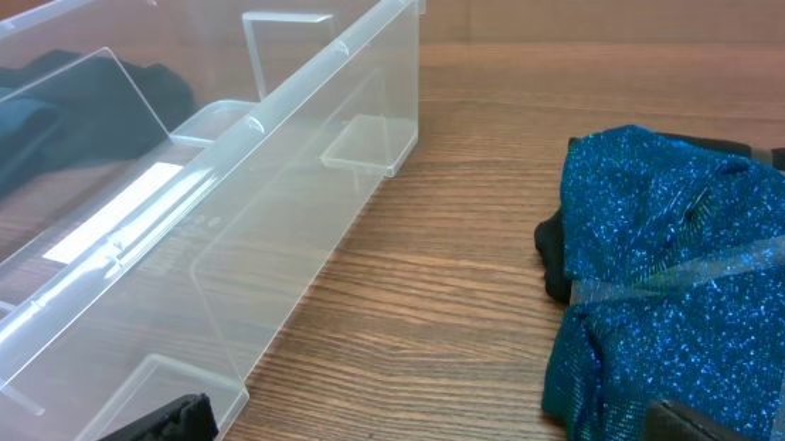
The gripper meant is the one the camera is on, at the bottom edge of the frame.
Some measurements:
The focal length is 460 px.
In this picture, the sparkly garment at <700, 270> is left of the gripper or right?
right
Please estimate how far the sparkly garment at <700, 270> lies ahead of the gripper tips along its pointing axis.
9.5 cm
